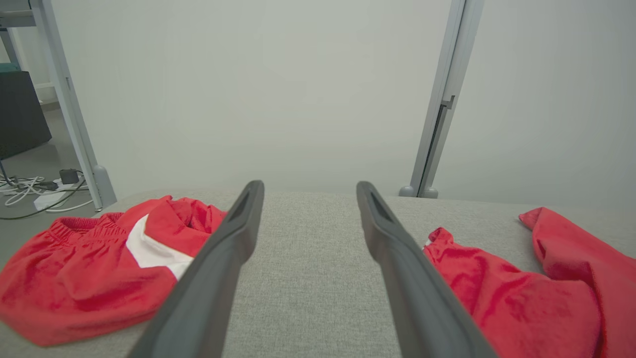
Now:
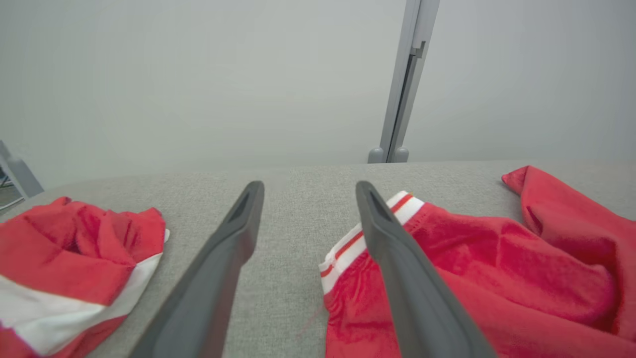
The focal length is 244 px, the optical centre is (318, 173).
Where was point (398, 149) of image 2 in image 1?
[428, 189]
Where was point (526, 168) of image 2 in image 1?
[541, 209]
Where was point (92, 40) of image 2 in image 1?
[184, 81]
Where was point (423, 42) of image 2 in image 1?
[453, 96]
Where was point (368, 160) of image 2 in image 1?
[399, 195]
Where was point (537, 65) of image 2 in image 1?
[563, 120]
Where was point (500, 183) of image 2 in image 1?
[517, 221]
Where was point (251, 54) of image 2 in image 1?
[305, 100]
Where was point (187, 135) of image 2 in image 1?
[243, 161]
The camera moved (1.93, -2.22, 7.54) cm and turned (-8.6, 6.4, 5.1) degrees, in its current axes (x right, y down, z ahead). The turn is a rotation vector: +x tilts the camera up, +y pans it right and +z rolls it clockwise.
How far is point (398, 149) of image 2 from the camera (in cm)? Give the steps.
In image 1: (428, 189)
Lens distortion: small
Without the rotation = (428, 189) rotated by (8.6, -6.4, -5.1) degrees = (396, 144)
Disparity in y = 144 - 149 = -5 px, too small to triangulate
Depth by eye ≈ 66.3 cm
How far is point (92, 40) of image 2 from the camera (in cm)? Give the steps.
In image 1: (184, 81)
Lens distortion: too large to triangulate
Depth by eye ≈ 45.8 cm
